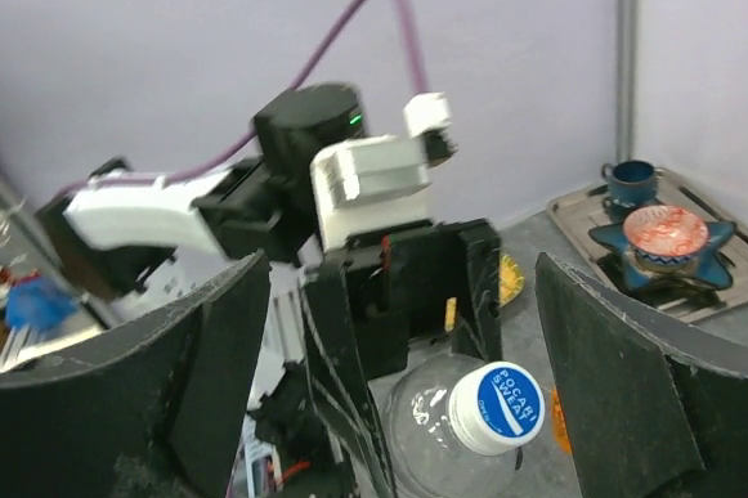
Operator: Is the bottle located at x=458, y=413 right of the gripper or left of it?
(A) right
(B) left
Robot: A
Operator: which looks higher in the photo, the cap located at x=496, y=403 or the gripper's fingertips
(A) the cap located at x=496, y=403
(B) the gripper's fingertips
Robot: B
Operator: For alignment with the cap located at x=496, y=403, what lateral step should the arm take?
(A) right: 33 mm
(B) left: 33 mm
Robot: A
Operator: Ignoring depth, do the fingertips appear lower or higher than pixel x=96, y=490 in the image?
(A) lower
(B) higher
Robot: B
